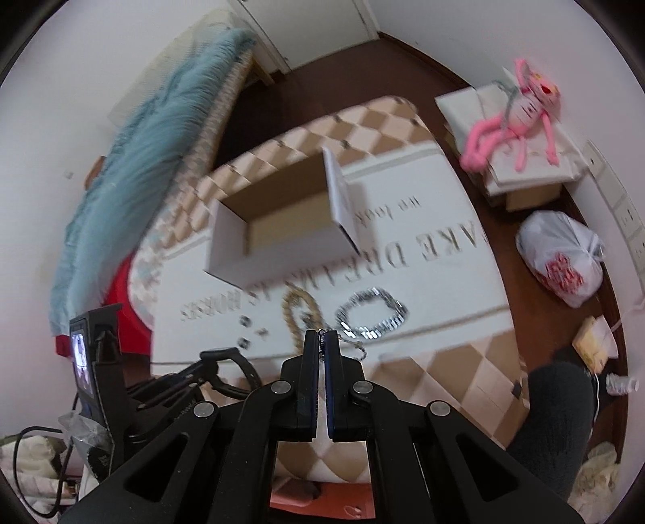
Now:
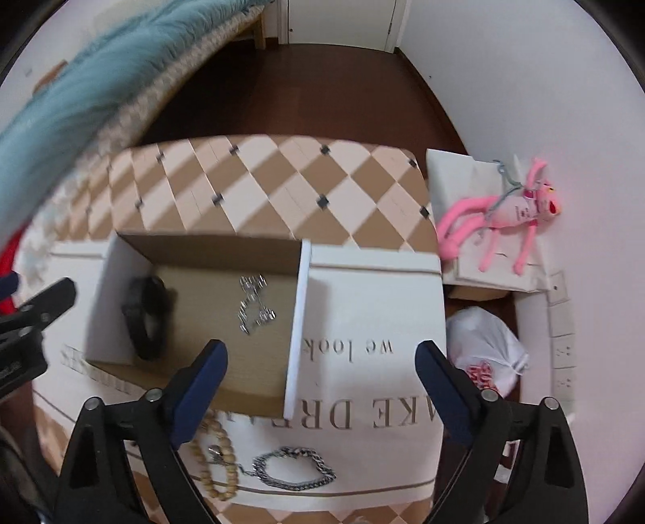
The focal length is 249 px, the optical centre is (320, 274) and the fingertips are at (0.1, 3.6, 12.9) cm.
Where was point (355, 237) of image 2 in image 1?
[371, 151]
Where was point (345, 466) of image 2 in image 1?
[413, 300]
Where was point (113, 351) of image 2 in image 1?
[225, 266]
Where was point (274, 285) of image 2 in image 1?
[321, 196]
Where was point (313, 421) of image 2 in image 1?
[376, 266]
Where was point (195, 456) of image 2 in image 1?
[290, 327]
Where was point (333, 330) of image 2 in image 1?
[373, 204]
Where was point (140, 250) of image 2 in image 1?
[236, 212]
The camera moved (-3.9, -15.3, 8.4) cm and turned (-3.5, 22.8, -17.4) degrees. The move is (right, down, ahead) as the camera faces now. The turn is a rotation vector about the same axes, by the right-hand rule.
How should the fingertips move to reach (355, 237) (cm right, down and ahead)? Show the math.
Match in image 1: (371, 151)
Lens distortion: too large to triangulate
Estimated depth ≈ 25.4 cm
Right of the camera = (x − centre x) × depth / focal length = (355 − 320) × 25.4 / 249 = 3.6 cm
Down from the camera = (y − centre y) × depth / focal length = (237 − 274) × 25.4 / 249 = -3.8 cm
Offset = (right, down, depth) − fingertips = (3.6, -3.8, 25.4) − (0.1, 3.6, 12.9) = (3.5, -7.4, 12.5) cm
Between the fingers? no
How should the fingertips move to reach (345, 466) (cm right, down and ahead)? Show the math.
Match in image 1: (413, 300)
Lens distortion: too large to triangulate
Estimated depth ≈ 17.8 cm
Right of the camera ≈ 2.3 cm
Down from the camera ≈ 17.6 cm
Offset = (right, down, depth) − fingertips = (2.3, 17.6, 17.8) − (0.1, 3.6, 12.9) = (2.2, 14.0, 4.9) cm
Between the fingers? no
